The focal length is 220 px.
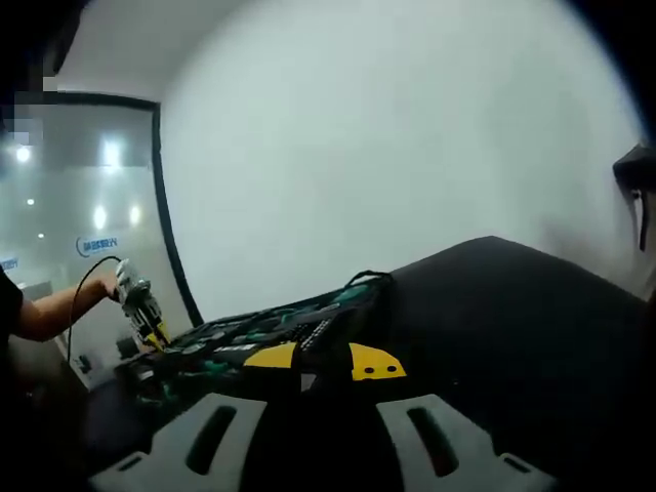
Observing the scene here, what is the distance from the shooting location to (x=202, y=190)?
80.6 centimetres

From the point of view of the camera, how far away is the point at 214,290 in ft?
2.83

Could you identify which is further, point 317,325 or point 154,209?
point 154,209

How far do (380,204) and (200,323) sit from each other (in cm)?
102.9

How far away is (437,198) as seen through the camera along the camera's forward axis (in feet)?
1.56

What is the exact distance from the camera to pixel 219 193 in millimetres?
759

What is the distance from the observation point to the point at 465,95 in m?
0.38

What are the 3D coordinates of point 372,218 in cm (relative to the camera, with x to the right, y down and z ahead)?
(11.9, -7.1, 55.1)

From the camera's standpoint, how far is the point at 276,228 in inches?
26.55

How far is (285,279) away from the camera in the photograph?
69.0 centimetres

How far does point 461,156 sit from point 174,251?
1.28m

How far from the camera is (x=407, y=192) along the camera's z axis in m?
0.50

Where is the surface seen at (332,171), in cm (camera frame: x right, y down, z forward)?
(1.6, -20.5, 57.2)

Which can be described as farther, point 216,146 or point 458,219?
point 216,146

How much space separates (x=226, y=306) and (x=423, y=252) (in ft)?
2.64

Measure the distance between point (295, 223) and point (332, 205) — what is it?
0.13 meters
